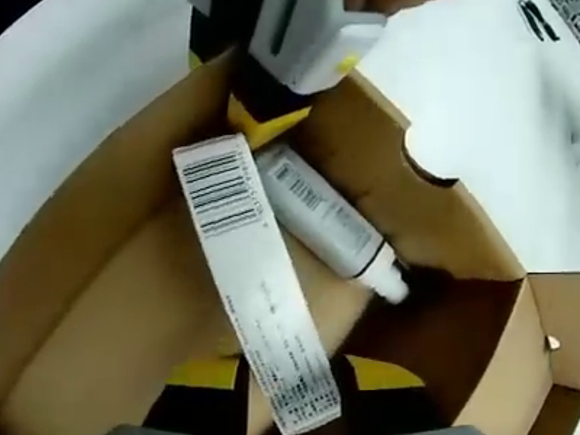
depth at point (431, 238) ... 137 millimetres
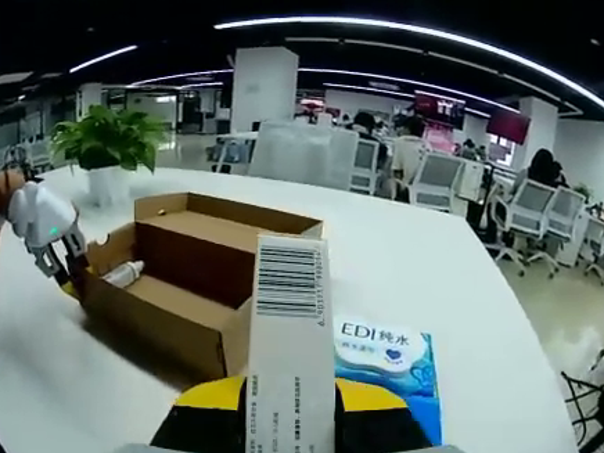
depth at point (237, 140) ... 3974 millimetres
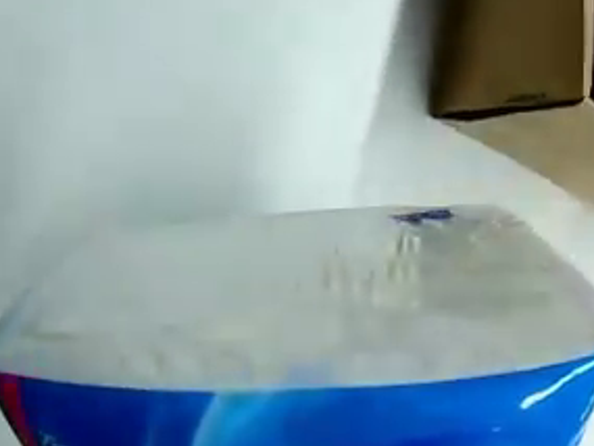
depth at point (134, 88) ... 162 millimetres
